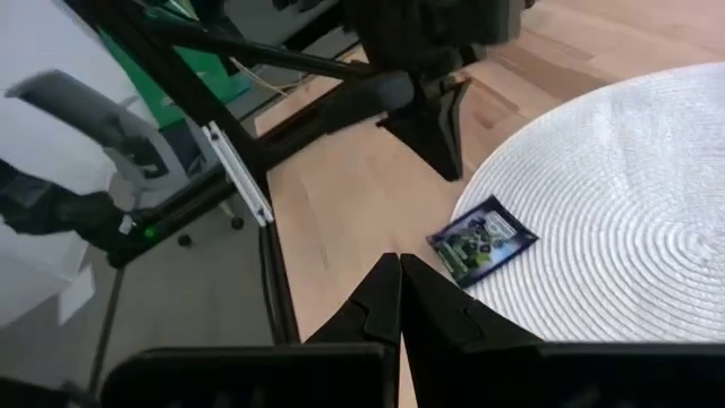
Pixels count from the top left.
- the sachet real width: 72 mm
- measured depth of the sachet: 319 mm
